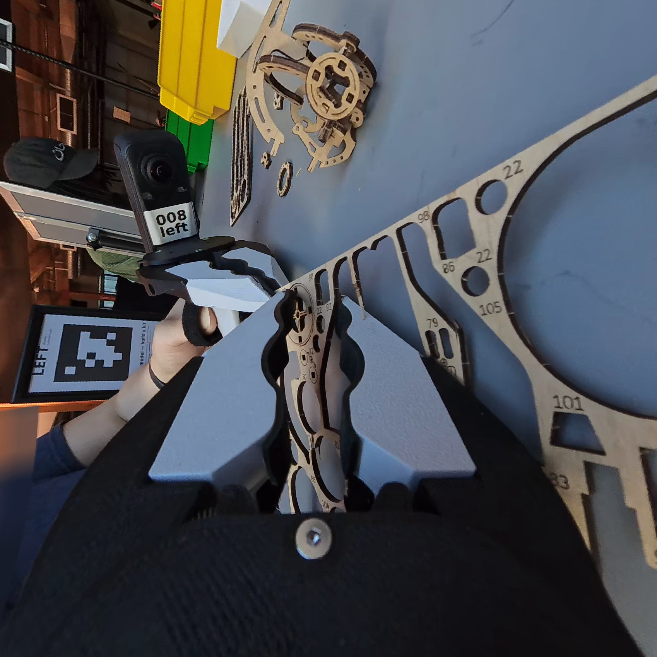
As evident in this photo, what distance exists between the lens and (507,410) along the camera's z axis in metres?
0.085

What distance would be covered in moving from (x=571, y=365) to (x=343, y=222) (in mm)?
122

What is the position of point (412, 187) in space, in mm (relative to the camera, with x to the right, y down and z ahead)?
(32, -55, 121)

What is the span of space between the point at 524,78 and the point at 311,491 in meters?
0.195

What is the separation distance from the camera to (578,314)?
0.238 ft

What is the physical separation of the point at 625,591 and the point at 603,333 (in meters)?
0.050

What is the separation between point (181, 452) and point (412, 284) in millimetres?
79

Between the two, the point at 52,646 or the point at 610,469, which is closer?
the point at 52,646

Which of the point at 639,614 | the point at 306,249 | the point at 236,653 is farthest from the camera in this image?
the point at 306,249

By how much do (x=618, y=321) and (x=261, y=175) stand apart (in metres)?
0.309

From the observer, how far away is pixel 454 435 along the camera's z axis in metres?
0.073

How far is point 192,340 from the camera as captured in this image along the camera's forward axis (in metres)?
0.221

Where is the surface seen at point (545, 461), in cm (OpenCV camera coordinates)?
(5.1, 3.1, 7.5)

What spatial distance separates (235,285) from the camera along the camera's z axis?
0.171 m

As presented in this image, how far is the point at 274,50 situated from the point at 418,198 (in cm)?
9.3

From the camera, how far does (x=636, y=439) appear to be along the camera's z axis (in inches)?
2.45

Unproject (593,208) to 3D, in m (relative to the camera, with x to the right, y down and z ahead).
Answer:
(0.059, -0.027, 0.071)

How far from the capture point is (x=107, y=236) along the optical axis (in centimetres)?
76.3

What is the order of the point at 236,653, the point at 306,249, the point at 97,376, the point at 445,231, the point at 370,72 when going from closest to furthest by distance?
the point at 236,653
the point at 445,231
the point at 370,72
the point at 306,249
the point at 97,376

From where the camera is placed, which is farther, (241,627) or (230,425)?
(230,425)

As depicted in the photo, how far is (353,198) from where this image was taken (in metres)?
0.156

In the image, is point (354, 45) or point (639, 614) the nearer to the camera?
point (639, 614)

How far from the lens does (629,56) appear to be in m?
0.066
